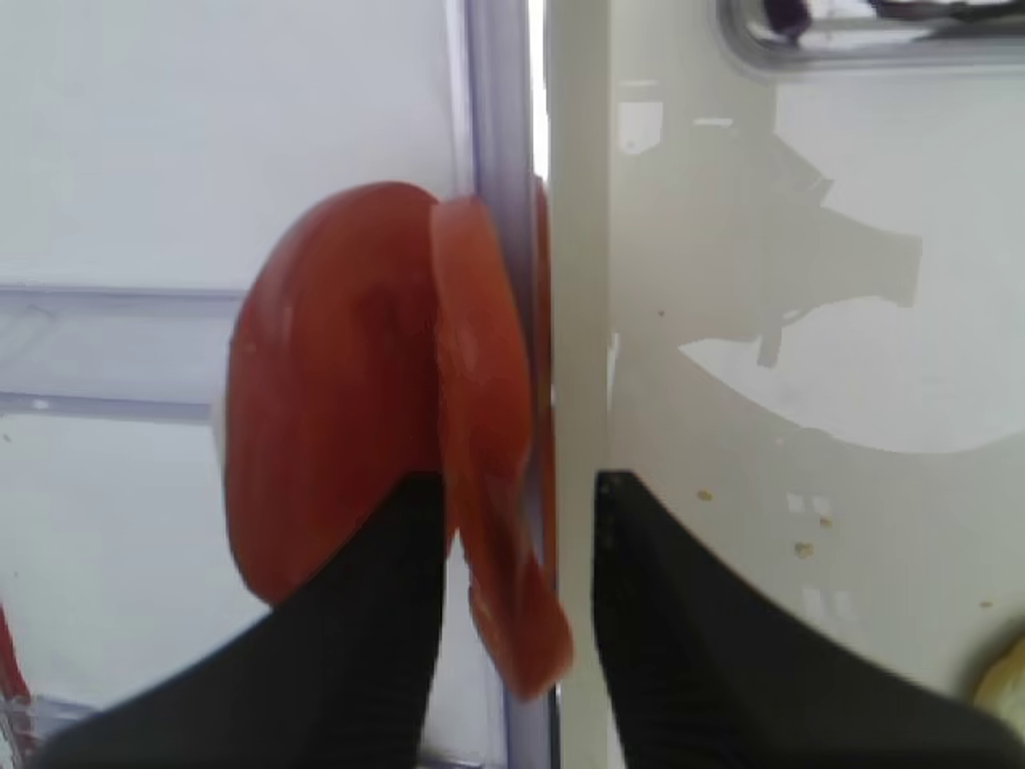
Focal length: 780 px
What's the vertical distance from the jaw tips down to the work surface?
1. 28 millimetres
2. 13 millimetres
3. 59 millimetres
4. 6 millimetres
3. 59 millimetres
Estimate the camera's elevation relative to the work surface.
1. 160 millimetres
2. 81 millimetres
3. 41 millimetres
1. 160 millimetres
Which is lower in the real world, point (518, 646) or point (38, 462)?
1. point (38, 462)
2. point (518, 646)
1. point (38, 462)
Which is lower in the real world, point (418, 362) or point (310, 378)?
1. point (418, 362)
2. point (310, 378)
1. point (418, 362)
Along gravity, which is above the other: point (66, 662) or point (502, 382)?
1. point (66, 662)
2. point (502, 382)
2. point (502, 382)
